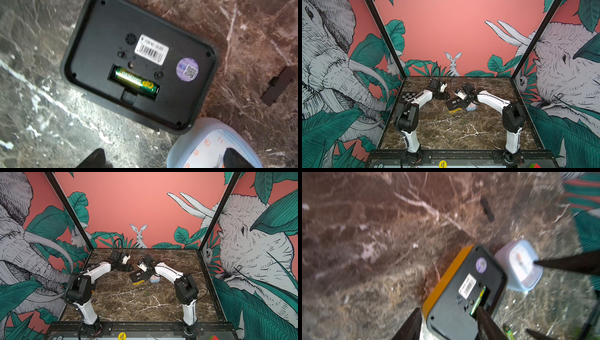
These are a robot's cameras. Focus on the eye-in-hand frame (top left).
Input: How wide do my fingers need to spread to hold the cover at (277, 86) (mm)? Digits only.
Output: 23
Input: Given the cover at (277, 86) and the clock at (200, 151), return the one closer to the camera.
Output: clock
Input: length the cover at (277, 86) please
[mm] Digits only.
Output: 64
